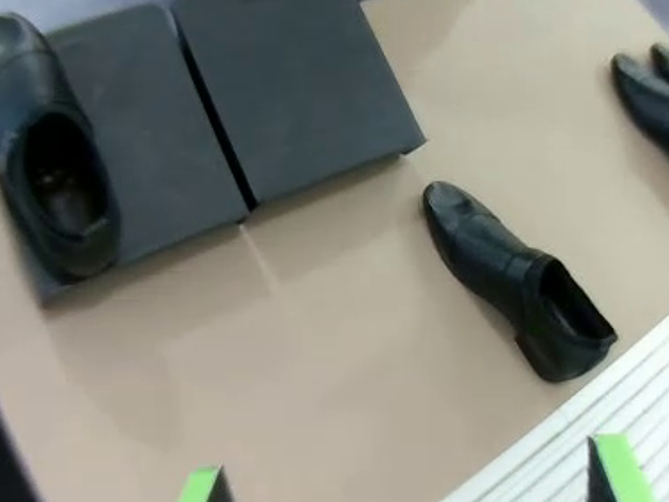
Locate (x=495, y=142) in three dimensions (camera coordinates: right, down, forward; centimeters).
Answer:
(20.8, -14.3, 82.4)

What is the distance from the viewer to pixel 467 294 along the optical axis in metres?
0.714

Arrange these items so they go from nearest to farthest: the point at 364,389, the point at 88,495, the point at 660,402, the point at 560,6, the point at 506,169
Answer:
the point at 88,495
the point at 364,389
the point at 506,169
the point at 660,402
the point at 560,6

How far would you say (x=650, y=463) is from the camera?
825mm

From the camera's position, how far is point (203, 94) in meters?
0.652

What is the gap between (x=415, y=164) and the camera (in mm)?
776

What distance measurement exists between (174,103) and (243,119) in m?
0.071

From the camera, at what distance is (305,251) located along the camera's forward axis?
0.691 m

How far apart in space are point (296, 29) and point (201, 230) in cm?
25.1

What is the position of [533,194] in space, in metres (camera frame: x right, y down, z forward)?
(0.253, -0.074, 0.803)

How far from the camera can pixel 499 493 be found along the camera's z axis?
761 millimetres

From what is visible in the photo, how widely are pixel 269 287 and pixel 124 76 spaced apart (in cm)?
25.9

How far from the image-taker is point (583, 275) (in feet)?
2.520

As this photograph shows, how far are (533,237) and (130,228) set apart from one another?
0.473 m

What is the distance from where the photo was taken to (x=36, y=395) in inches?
21.99

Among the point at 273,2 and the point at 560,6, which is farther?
the point at 560,6

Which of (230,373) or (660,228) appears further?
(660,228)

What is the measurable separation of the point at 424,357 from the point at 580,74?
54.9cm

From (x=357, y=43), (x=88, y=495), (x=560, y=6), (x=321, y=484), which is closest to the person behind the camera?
(x=88, y=495)

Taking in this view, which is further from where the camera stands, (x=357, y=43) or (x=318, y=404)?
(x=357, y=43)

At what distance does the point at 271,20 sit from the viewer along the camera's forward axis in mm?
680

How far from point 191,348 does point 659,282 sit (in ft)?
1.976

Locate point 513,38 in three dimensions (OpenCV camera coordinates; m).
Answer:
(0.266, -0.326, 0.930)
